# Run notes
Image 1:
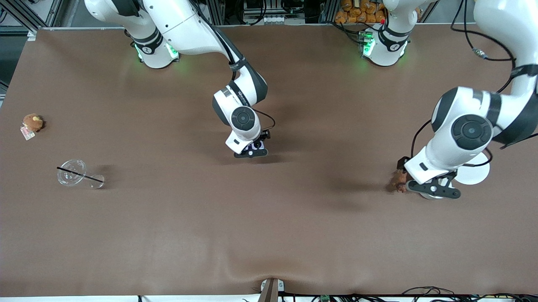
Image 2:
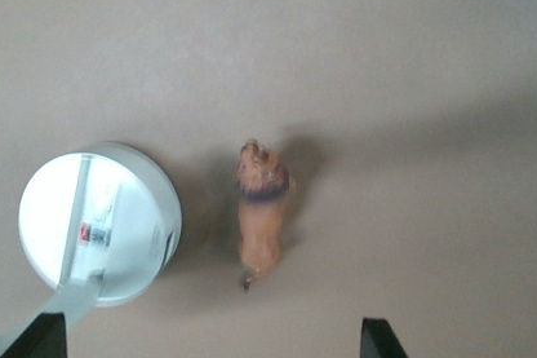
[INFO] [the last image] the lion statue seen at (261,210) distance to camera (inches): 12.1
